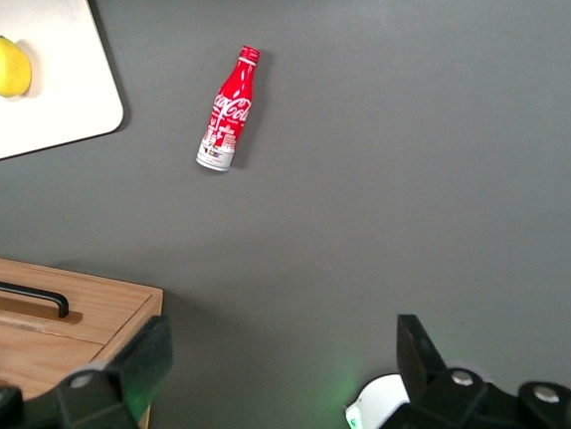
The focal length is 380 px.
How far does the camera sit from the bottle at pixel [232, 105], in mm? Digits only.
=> 560
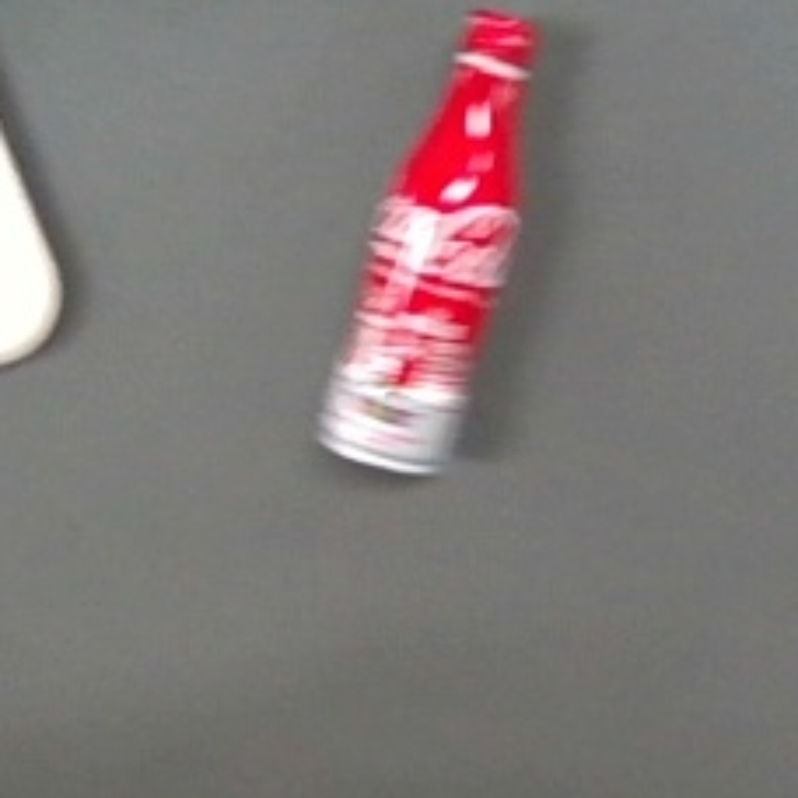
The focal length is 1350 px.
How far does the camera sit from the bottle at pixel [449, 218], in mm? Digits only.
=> 531
